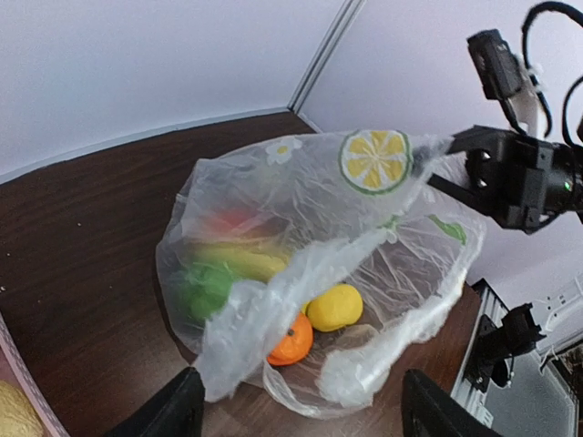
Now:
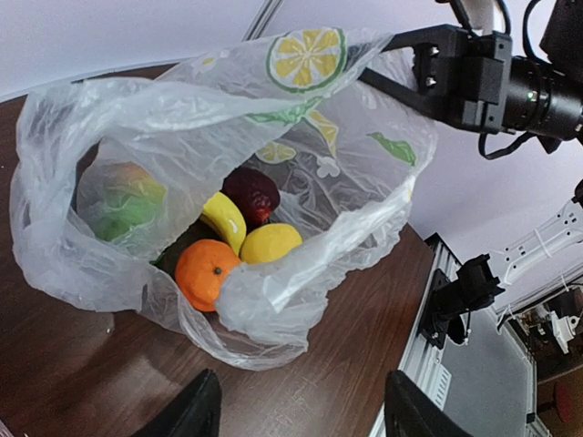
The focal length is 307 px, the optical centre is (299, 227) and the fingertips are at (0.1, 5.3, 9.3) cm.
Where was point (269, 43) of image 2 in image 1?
[339, 140]
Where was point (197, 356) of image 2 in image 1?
[266, 403]
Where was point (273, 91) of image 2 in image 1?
[346, 189]
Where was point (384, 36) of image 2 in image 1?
[445, 144]
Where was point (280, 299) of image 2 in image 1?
[366, 381]
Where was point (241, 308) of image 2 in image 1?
[338, 386]
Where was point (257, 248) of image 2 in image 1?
[323, 307]
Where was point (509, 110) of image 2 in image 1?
[548, 200]
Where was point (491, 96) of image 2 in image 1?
[532, 200]
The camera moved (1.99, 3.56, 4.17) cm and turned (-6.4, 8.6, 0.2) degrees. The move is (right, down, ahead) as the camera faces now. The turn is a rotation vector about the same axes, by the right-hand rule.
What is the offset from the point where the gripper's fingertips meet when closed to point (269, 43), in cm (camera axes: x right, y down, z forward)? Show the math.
Match in image 1: (339, 140)
Lens distortion: too large to triangulate
Depth by eye: about 19.4 cm
Right of the camera: about -2.2 cm
Down from the camera: about -13.3 cm
Offset = (right, down, depth) - fingertips = (-2.2, -13.3, 19.4) - (0.1, 5.3, 9.3) = (-2.3, -18.6, 10.1) cm
Would closing now pinch that exact spot? no
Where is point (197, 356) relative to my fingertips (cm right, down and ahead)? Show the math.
Match in image 1: (266, 403)
Lens distortion: too large to triangulate
Depth by eye: about 29.0 cm
Right of the camera: about -10.7 cm
Down from the camera: about 13.5 cm
Offset = (right, down, depth) - fingertips = (-10.7, 13.5, 29.0) - (0.1, 5.3, 9.3) = (-10.8, 8.2, 19.7) cm
Would closing now pinch that exact spot? no
